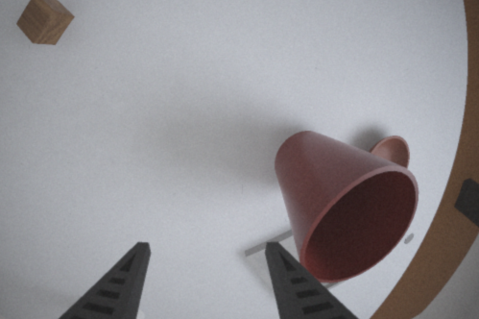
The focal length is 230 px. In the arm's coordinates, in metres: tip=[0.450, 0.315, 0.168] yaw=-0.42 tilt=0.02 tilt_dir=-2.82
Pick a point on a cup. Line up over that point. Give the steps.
Cup: at (354, 216)
Spot straight below the gripper: (209, 142)
Offset right in the picture ≈ 0.122 m
Offset up in the picture ≈ -0.042 m
Picture right, in the arm's axes = (cos(yaw), sin(yaw)) = (cos(-0.42), sin(-0.42)) = (0.913, -0.408)
Picture up, in the arm's axes = (-sin(yaw), cos(yaw)) = (0.408, 0.913)
Move = offset right * picture right + offset up * picture up = 0.122 * (0.913, -0.408) + (-0.042) * (0.408, 0.913) = (0.094, -0.088) m
New position = tip + move = (0.450, 0.315) + (0.094, -0.088) = (0.544, 0.227) m
Length of the move = sqrt(0.094^2 + (-0.088)^2) = 0.129 m
Lined up already (within 0.02 m)? 0.129 >= 0.02, so no
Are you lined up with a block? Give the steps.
Block: at (44, 19)
Spot straight below the gripper: (209, 142)
Offset right in the picture ≈ -0.138 m
Offset up in the picture ≈ 0.120 m
Picture right, in the arm's axes = (cos(yaw), sin(yaw)) = (cos(-0.42), sin(-0.42)) = (0.913, -0.408)
Picture up, in the arm's axes = (-sin(yaw), cos(yaw)) = (0.408, 0.913)
Move = offset right * picture right + offset up * picture up = -0.138 * (0.913, -0.408) + 0.120 * (0.408, 0.913) = (-0.077, 0.166) m
New position = tip + move = (0.450, 0.315) + (-0.077, 0.166) = (0.373, 0.481) m
Length of the move = sqrt((-0.077)^2 + 0.166^2) = 0.183 m
Lined up (within 0.02 m)? 0.183 >= 0.02, so no
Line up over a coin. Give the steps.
Coin: at (409, 238)
Spot straight below the gripper: (209, 142)
Offset right in the picture ≈ 0.348 m
Offset up in the picture ≈ -0.173 m
Picture right, in the arm's axes = (cos(yaw), sin(yaw)) = (cos(-0.42), sin(-0.42)) = (0.913, -0.408)
Picture up, in the arm's axes = (-sin(yaw), cos(yaw)) = (0.408, 0.913)
Move = offset right * picture right + offset up * picture up = 0.348 * (0.913, -0.408) + (-0.173) * (0.408, 0.913) = (0.247, -0.300) m
New position = tip + move = (0.450, 0.315) + (0.247, -0.300) = (0.697, 0.015) m
Length of the move = sqrt(0.247^2 + (-0.300)^2) = 0.389 m
Lined up already (within 0.02 m)? 0.389 >= 0.02, so no
